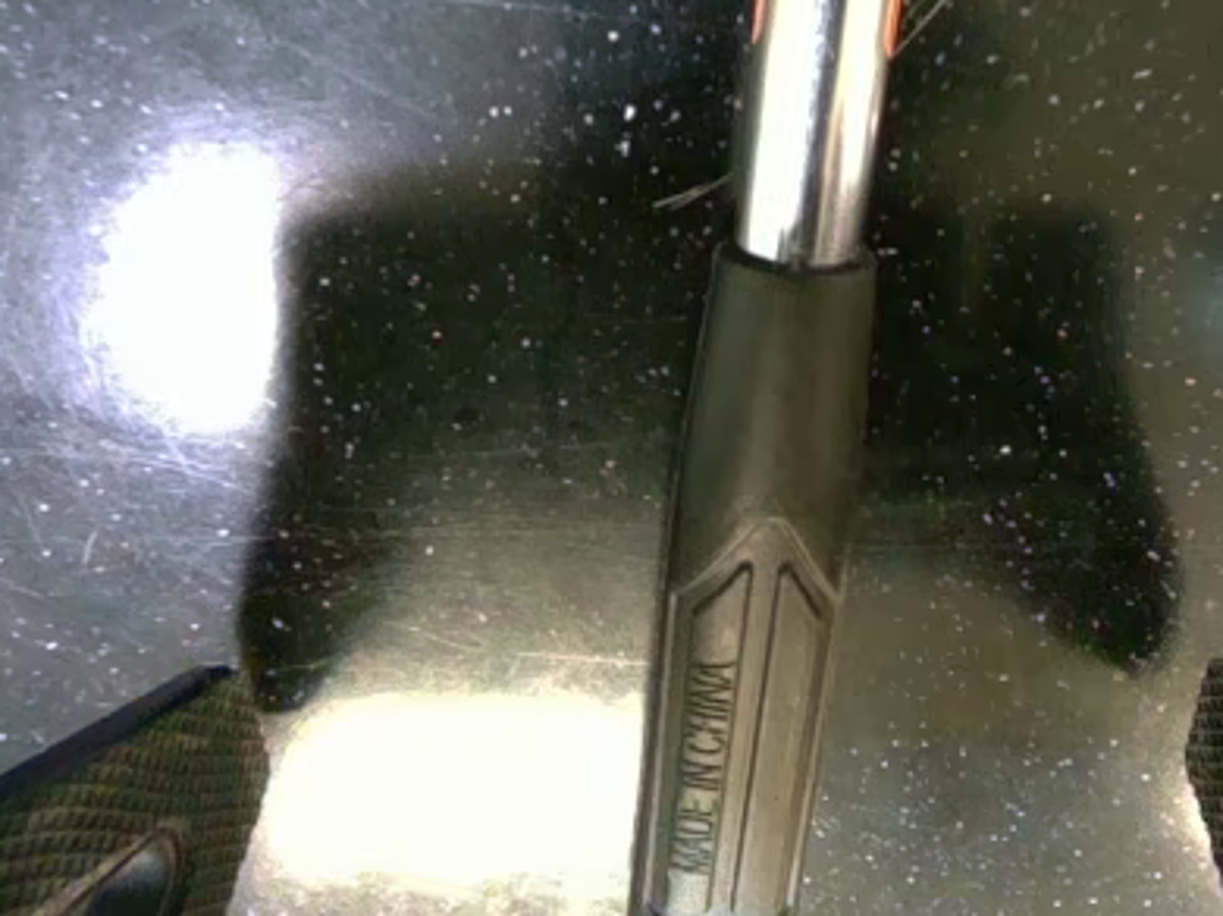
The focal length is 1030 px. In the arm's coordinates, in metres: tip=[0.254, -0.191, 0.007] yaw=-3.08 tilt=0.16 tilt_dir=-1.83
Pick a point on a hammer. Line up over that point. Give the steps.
Hammer: at (766, 516)
Spot straight below the gripper: (731, 682)
Gap right in the image ≈ 0.001 m
Gap up in the image ≈ 0.023 m
Image right, in the arm's axes = (cos(yaw), sin(yaw)) = (cos(-3.08), sin(-3.08)) = (-0.998, -0.062)
Image up, in the arm's axes = (-sin(yaw), cos(yaw)) = (0.062, -0.998)
Move = gap right × image right + gap up × image up = 0.001 × (-0.998, -0.062) + 0.023 × (0.062, -0.998) = (0.000, -0.023) m
Target = tip + move = (0.254, -0.191) + (0.000, -0.023) = (0.254, -0.214) m
Length of the move = √(0.000² + (-0.023)²) = 0.023 m
Lined up to begin with (within 0.02 m)? 0.023 ≥ 0.02, so no
